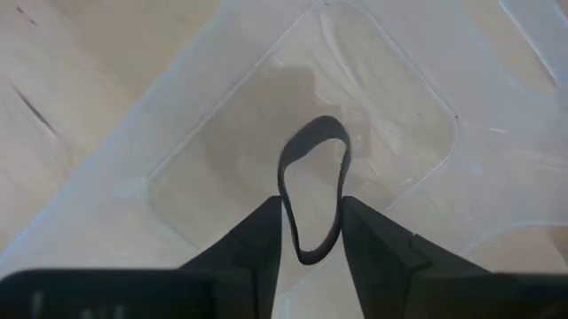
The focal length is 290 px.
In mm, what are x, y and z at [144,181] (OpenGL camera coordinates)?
(-84, -14, -174)

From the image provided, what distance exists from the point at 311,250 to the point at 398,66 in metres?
0.122

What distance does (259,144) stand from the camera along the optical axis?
16.7cm

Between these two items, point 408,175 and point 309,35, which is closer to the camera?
point 309,35

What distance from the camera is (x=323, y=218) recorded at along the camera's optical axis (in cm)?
18.1

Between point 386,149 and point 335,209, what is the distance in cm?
4.8

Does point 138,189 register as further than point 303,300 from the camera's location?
No

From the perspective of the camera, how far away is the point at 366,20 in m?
0.150

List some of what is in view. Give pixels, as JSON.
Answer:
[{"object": "dark rubber band", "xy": [314, 188]}]

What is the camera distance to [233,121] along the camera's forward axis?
16.4cm

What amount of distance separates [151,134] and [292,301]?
14.4 cm

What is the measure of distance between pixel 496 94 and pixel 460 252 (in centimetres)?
10.2

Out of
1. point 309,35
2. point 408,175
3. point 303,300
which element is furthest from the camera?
point 303,300

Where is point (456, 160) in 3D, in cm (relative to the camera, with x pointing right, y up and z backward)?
(10.4, -0.1, -17.1)

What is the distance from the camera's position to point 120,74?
158mm

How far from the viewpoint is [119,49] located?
0.154 m

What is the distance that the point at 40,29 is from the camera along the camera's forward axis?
0.151 meters

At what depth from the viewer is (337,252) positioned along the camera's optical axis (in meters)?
0.188
